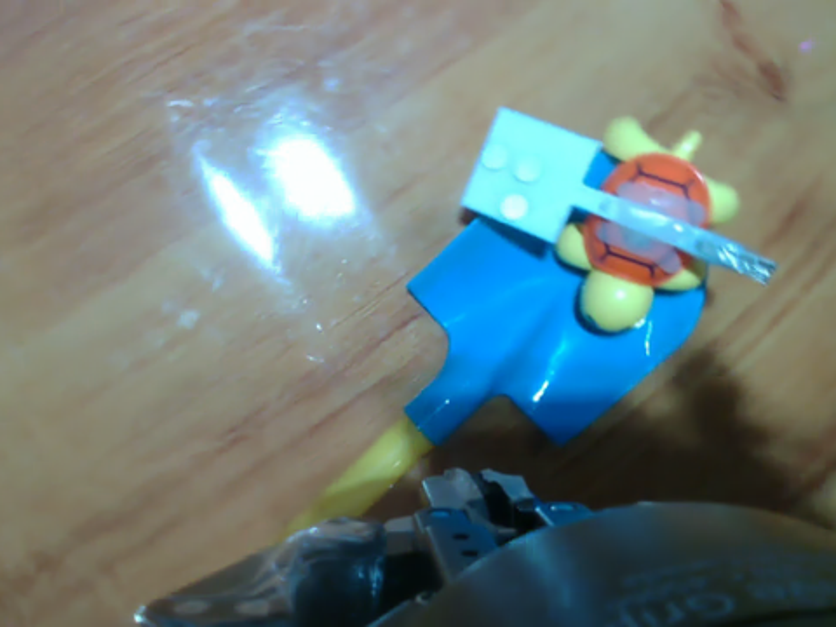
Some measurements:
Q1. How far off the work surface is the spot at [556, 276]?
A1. 0.015 meters

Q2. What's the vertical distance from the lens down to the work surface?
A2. 0.350 meters

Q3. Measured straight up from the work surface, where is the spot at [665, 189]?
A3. 0.056 meters

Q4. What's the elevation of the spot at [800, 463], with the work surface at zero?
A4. 0.000 meters

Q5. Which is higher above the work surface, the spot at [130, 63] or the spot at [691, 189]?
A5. the spot at [691, 189]

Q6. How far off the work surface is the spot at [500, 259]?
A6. 0.016 meters

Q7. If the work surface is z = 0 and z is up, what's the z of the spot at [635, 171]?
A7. 0.051 meters

